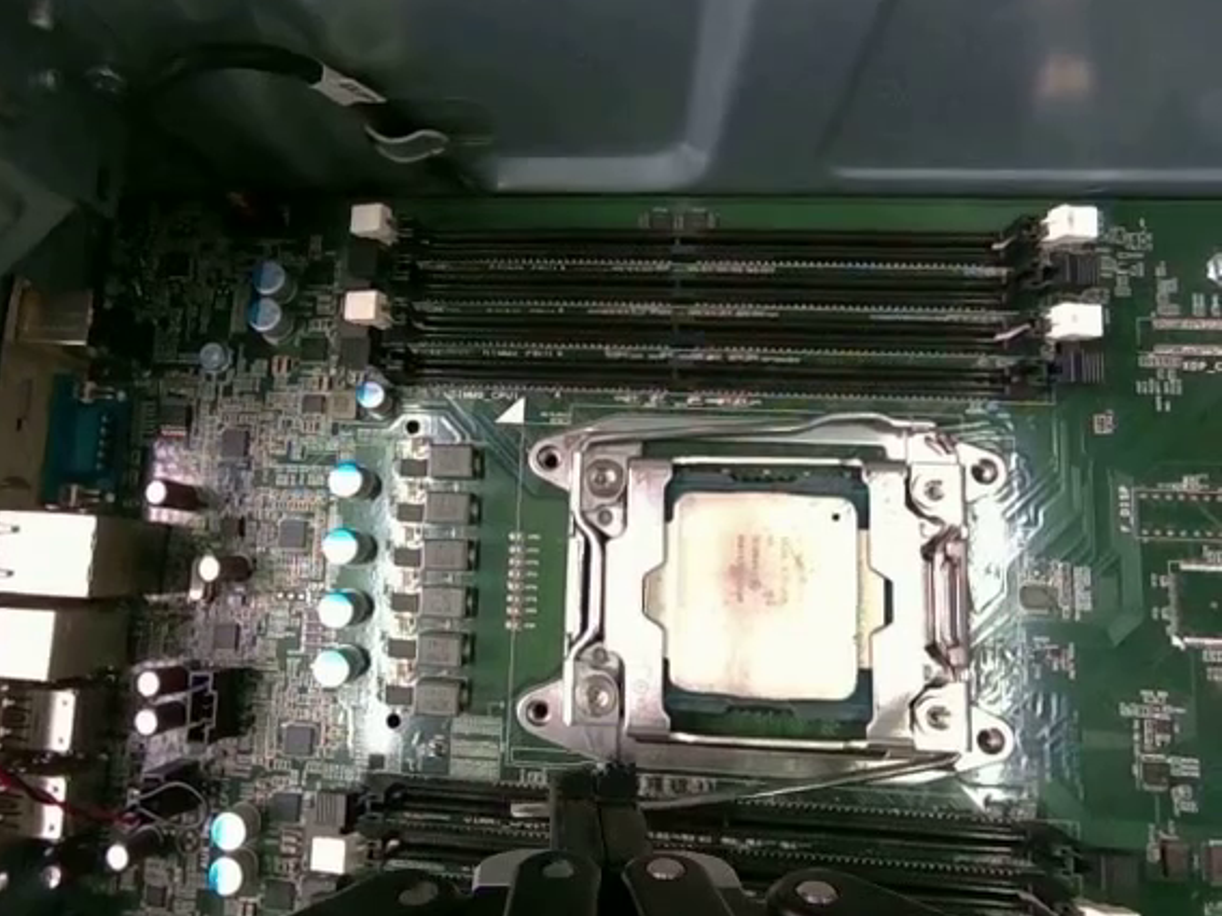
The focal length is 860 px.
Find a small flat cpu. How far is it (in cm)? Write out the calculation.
Location: (768, 598)
Opposite edges: (645, 595), (858, 595)
Size in pixels = 858 − 645 = 213 px
True size ≈ 4.4 cm
Depth = focal length × true size / size in pixels = 860 × 4.4 / 213 = 17.8 cm
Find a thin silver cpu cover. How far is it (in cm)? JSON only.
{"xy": [932, 602], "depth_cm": 17.5}
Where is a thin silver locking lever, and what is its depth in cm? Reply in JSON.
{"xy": [835, 783], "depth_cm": 17.6}
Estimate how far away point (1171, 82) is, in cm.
15.0
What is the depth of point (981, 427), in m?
0.185
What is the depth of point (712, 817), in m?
0.177
